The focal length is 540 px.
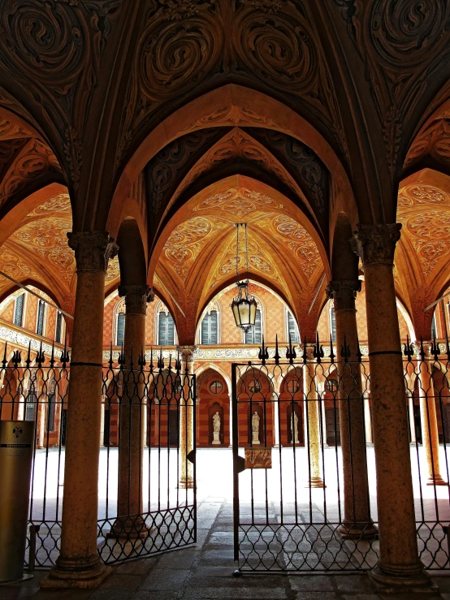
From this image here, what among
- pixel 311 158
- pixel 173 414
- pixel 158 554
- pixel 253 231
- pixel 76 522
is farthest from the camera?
pixel 173 414

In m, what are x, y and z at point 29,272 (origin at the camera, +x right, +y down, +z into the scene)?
(-4.94, -0.70, 13.59)

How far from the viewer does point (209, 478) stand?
1486cm

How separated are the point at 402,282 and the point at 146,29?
917 cm

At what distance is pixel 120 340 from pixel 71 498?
2370 cm

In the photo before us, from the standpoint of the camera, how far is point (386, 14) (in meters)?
5.70

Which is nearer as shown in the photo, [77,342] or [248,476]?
[77,342]

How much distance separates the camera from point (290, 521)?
27.9 feet

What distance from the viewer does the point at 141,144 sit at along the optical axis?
6641 mm

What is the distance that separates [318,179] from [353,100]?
2353mm

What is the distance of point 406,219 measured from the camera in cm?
1101

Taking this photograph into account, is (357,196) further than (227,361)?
No

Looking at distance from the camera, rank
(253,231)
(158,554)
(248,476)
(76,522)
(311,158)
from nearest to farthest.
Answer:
1. (76,522)
2. (158,554)
3. (311,158)
4. (253,231)
5. (248,476)

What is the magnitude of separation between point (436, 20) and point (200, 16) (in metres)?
2.54

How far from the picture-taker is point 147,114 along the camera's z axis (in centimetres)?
663

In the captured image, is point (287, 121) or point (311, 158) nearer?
point (287, 121)

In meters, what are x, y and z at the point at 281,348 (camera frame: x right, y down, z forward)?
(2.98, 2.57, 28.38)

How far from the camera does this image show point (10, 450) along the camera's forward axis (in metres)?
5.55

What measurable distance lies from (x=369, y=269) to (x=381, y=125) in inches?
65.3

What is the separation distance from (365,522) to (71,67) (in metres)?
6.62

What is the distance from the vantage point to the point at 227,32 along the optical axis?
6.14m

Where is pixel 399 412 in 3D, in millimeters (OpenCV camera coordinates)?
(1777, 1151, 5484)

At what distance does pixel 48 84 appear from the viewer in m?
6.17
